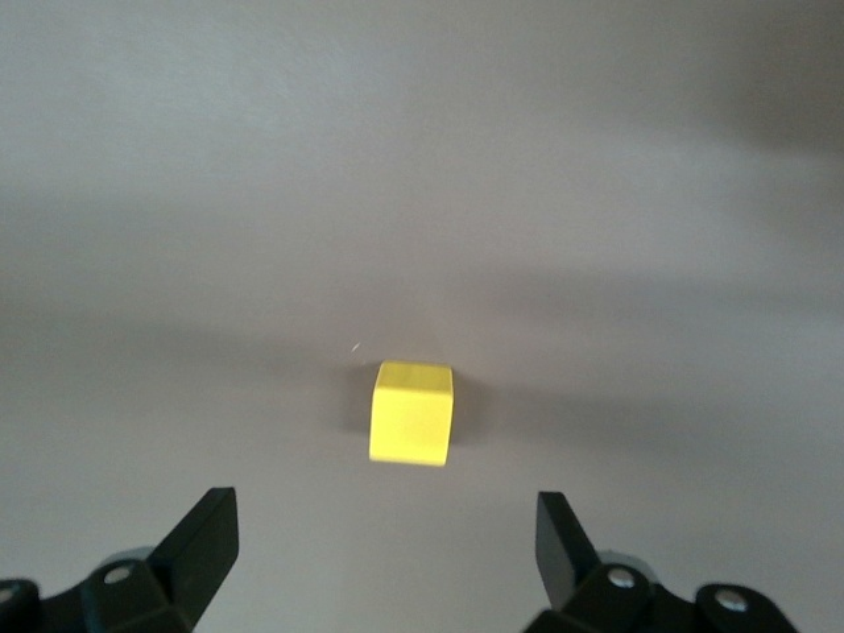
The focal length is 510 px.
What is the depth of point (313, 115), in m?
0.315
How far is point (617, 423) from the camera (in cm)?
36.8
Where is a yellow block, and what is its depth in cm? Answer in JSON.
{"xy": [414, 394], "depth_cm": 31.1}
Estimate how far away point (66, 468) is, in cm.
39.2
